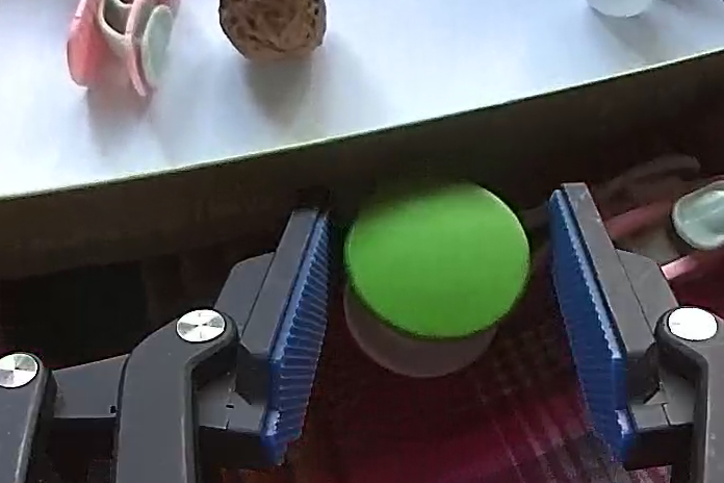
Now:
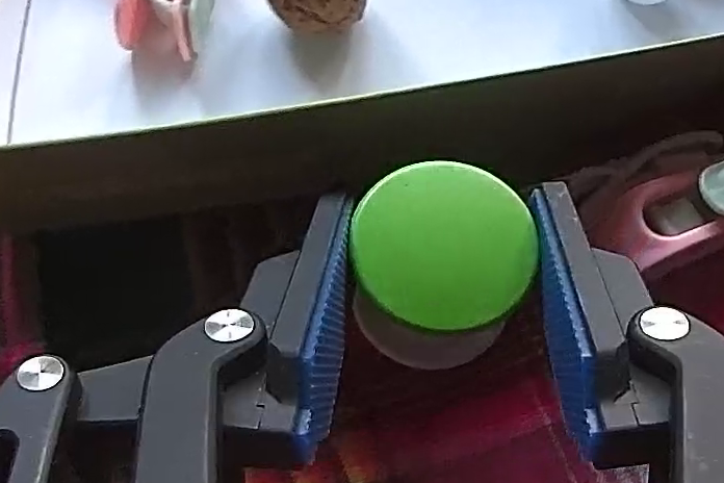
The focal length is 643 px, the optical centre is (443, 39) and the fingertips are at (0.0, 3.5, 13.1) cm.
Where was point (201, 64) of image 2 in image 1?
[157, 97]
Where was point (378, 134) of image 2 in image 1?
[341, 175]
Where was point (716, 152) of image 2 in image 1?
[692, 178]
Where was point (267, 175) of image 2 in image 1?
[226, 220]
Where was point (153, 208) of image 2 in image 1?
[111, 255]
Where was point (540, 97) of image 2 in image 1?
[514, 127]
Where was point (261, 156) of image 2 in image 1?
[219, 201]
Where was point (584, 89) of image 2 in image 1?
[561, 113]
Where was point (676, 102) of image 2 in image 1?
[659, 117]
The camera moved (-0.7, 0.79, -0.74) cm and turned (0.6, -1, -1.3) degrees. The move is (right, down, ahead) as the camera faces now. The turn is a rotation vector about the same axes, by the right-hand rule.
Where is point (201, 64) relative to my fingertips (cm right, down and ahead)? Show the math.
Same point in image 1: (157, 97)
Lens distortion: too large to triangulate
Depth ≈ 16.3 cm
Right of the camera ≈ -6.5 cm
Down from the camera ≈ 0.7 cm
From the fingertips = (right, down, depth) − fingertips = (-6.5, 0.7, 16.3) − (0.0, 3.5, 13.1) = (-6.5, -2.8, 3.2) cm
Would closing now pinch that exact spot? no
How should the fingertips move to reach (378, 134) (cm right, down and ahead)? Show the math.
Same point in image 1: (341, 175)
Lens distortion: small
With the camera's turn undone = (341, 175) rotated by (-0.6, 1, 1.3) degrees = (349, 179)
Parallax in y = 179 − 134 = 45 px
Pixels from centre = 179 − 39 = 140 px
Depth = (focal length × move down − pixels from centre × move ahead) ÷ parallax = (643 × 0.79 − 140 × (-0.74)) ÷ 45 = (507.97 − (-103.6)) ÷ 45 = 611.57 ÷ 45 = 13.6 cm
Right of the camera = (x − centre x) × depth ÷ focal length = (378 − 443) × 13.6 ÷ 643 = -1.4 cm
Down from the camera = (y − centre y) × depth ÷ focal length = (134 − 39) × 13.6 ÷ 643 = 2.0 cm
From the fingertips = (right, down, depth) − fingertips = (-1.4, 2.0, 13.6) − (0.0, 3.5, 13.1) = (-1.4, -1.5, 0.5) cm
Would closing now pinch that exact spot? maybe
